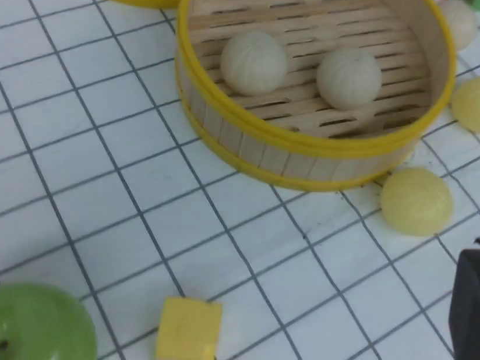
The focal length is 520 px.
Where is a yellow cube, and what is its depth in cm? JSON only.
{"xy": [192, 317], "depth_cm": 30.5}
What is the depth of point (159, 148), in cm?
39.6
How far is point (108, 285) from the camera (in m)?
0.337
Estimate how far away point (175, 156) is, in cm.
39.5
